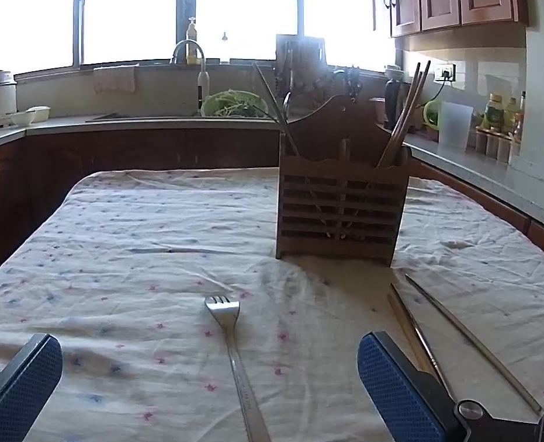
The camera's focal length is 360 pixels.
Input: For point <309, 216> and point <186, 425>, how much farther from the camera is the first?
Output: Estimated 0.211 m.
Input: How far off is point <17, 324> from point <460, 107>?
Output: It comes to 1.311 m.
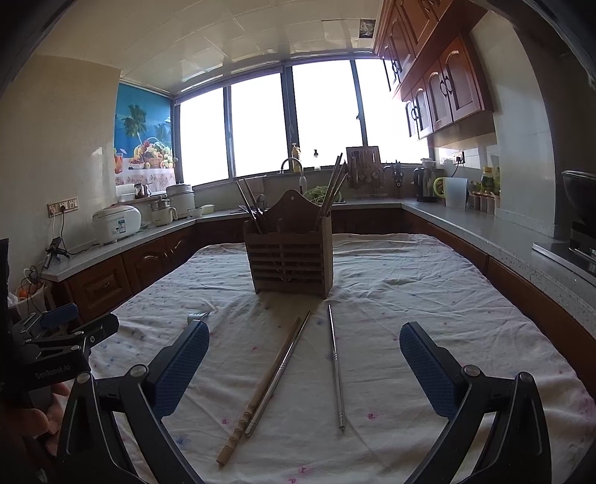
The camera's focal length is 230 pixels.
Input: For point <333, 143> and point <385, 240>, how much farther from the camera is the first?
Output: Estimated 1.277 m.
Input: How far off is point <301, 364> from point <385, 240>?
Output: It comes to 0.503 m.
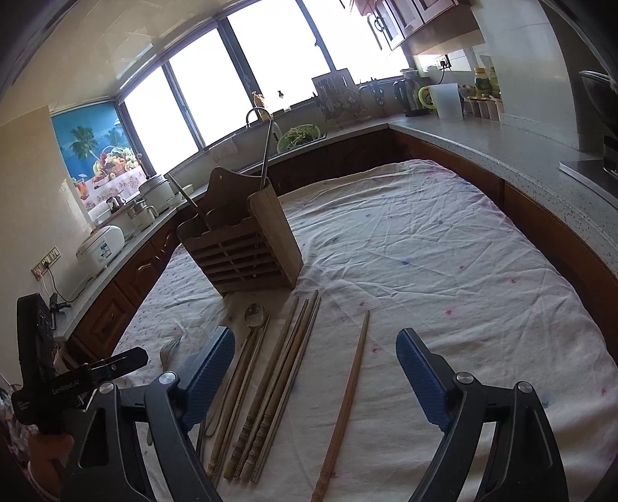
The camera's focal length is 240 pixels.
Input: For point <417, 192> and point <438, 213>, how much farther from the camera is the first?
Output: Estimated 0.079 m.
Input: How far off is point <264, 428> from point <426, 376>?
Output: It comes to 0.170 m.
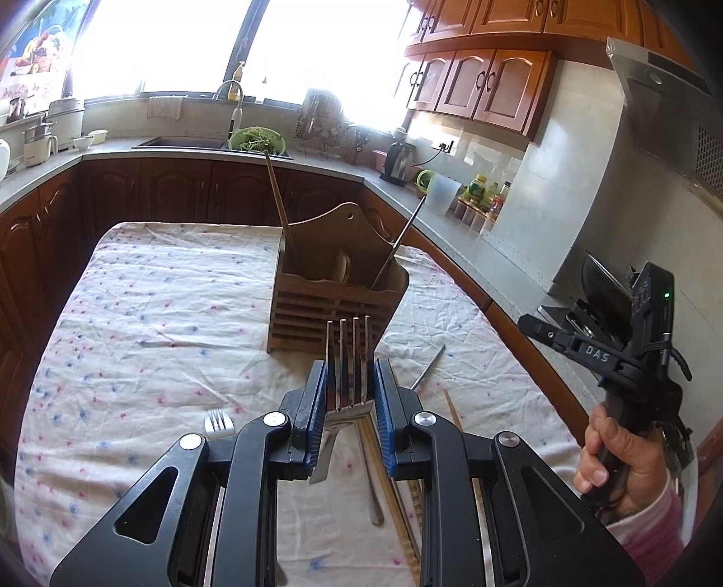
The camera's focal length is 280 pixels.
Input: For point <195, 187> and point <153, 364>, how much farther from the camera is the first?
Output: Estimated 0.788 m.
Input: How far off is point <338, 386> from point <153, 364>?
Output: It comes to 0.267 m.
